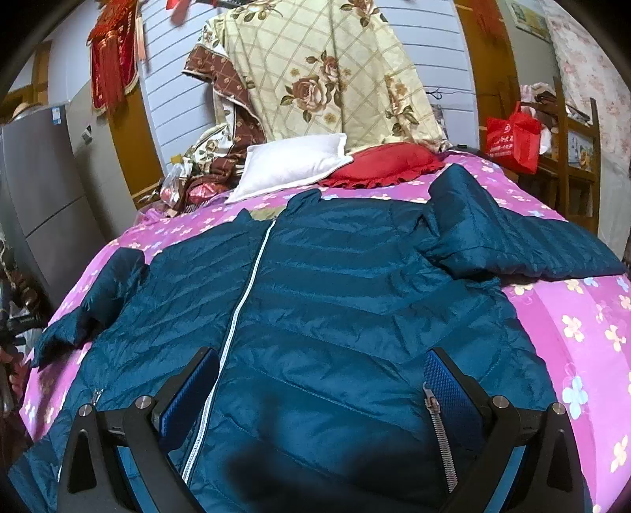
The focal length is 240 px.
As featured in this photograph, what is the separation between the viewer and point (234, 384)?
0.181 metres

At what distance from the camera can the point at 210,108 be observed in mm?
923

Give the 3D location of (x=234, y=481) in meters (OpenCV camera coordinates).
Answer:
(-0.054, 0.130, 0.110)

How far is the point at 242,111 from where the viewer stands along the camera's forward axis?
820 mm

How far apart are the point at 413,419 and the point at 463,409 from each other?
0.273 ft

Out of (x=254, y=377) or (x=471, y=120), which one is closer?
(x=254, y=377)

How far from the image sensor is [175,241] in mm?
570

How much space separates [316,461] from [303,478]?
1.5 centimetres

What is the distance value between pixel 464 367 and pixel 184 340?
0.264 metres

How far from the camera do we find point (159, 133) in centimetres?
97.3

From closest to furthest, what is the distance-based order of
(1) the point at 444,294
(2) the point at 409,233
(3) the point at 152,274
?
(1) the point at 444,294
(2) the point at 409,233
(3) the point at 152,274

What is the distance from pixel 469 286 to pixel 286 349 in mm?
191

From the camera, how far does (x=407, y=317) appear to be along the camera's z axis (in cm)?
20.5

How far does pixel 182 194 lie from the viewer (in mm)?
869

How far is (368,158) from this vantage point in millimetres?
649

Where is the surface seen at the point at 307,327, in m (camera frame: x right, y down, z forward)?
(-0.009, 0.042, 0.215)

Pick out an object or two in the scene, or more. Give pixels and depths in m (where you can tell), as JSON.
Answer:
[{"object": "red bag", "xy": [513, 136]}, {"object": "white pillow", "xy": [292, 164], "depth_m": 0.725}, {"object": "red cushion", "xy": [387, 164], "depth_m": 0.629}, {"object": "floral quilt", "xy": [323, 75], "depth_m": 0.745}, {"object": "pocket zipper", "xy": [440, 430]}, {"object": "pink flowered bedsheet", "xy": [584, 328]}]

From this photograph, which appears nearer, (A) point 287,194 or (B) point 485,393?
(B) point 485,393
